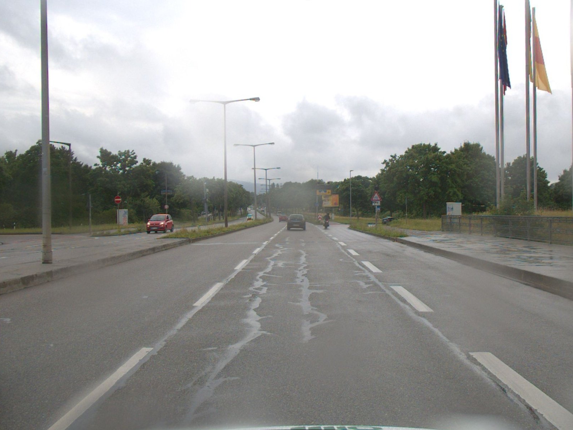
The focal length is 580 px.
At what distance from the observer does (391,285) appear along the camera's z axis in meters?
12.2

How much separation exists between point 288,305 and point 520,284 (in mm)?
5816

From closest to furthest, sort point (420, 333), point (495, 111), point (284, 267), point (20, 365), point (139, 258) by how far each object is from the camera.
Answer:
point (20, 365) → point (420, 333) → point (284, 267) → point (139, 258) → point (495, 111)

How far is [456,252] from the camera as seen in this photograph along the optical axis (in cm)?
1987

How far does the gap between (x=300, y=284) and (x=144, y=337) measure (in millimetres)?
5420

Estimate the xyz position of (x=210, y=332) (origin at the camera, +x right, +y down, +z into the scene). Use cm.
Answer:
(-96, 142, 736)

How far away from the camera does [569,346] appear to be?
264 inches

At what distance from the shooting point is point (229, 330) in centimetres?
754

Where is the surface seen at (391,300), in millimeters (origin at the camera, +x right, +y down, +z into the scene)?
(1828, 1429, 10041)

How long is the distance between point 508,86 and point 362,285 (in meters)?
45.1

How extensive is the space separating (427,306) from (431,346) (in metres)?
2.92

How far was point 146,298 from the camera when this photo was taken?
32.8 ft

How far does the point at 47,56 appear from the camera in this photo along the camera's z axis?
44.9ft

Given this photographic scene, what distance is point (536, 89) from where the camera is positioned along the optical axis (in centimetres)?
5520

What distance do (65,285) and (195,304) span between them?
3.43 metres

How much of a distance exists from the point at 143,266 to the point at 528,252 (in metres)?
12.0

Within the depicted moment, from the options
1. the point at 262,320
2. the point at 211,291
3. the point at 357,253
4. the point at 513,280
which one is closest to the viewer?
the point at 262,320

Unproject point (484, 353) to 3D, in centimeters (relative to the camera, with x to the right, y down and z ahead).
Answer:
(217, 145, 628)

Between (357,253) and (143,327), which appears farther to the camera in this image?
(357,253)

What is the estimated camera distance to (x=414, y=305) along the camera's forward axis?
31.4 feet

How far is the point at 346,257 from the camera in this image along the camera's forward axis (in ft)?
63.7

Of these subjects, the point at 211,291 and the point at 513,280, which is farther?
the point at 513,280

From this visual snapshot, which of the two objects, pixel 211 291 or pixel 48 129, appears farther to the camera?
pixel 48 129
